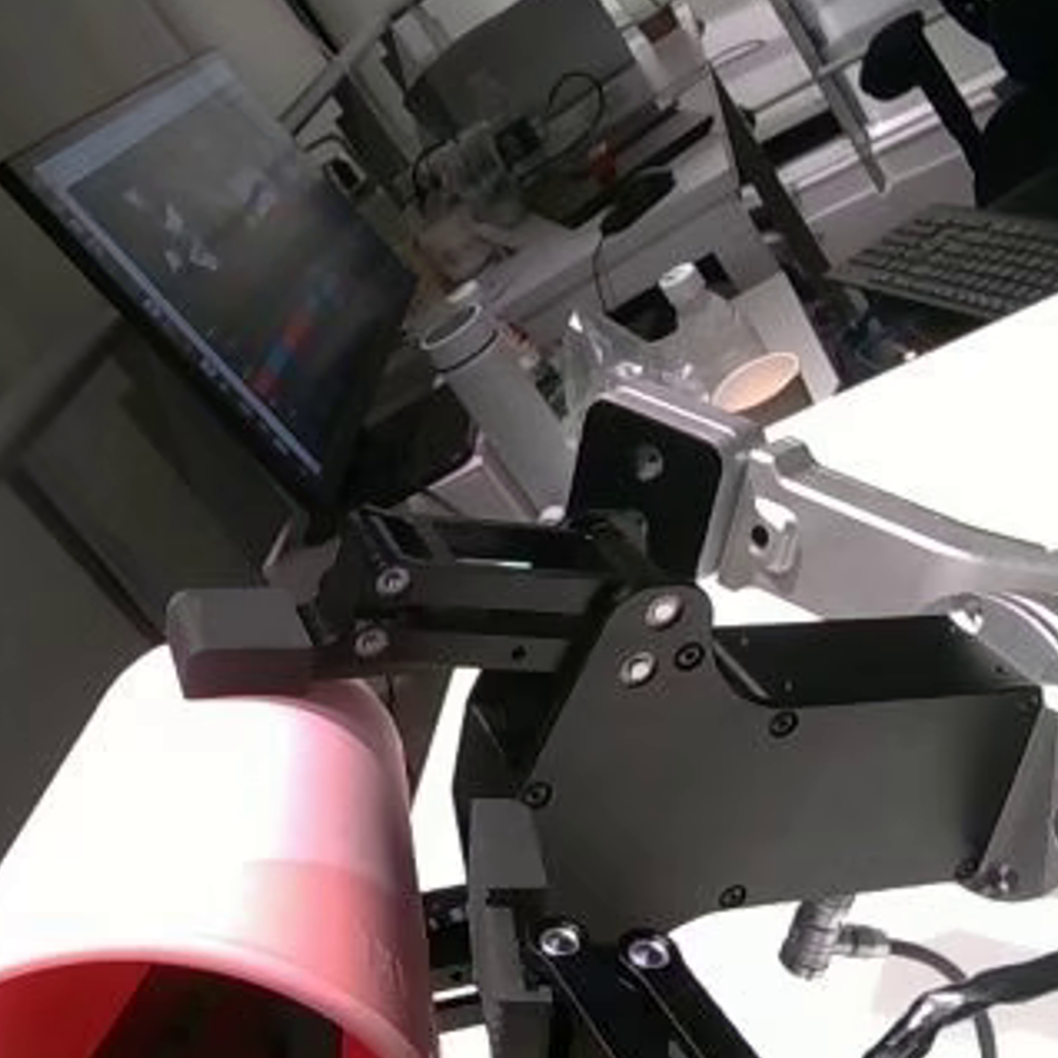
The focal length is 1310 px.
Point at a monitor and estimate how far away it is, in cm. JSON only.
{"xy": [217, 287], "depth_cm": 115.5}
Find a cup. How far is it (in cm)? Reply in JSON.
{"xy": [204, 939], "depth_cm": 12.2}
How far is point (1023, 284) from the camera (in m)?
1.154
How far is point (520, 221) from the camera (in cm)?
179.9
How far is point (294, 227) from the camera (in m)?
1.427
